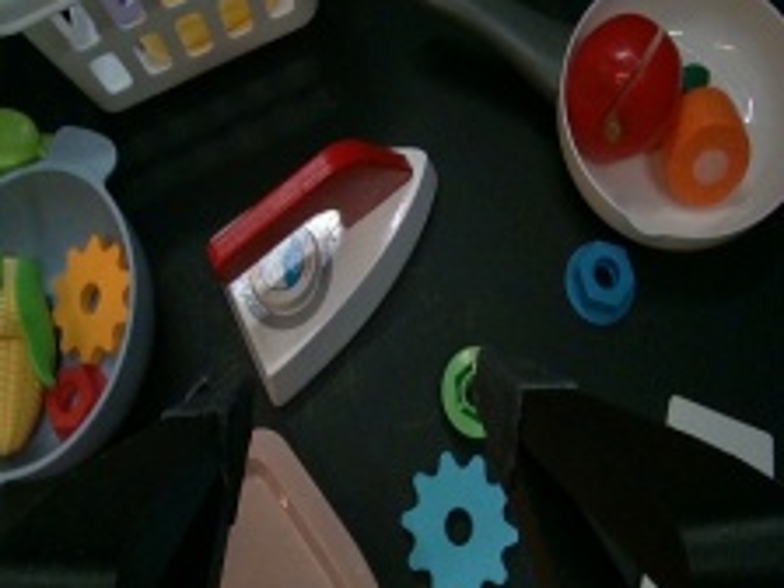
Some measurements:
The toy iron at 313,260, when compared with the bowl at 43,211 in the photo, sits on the right.
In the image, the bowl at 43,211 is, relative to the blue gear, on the left.
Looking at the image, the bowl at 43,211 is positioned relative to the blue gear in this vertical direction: up.
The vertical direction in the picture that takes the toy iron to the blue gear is down.
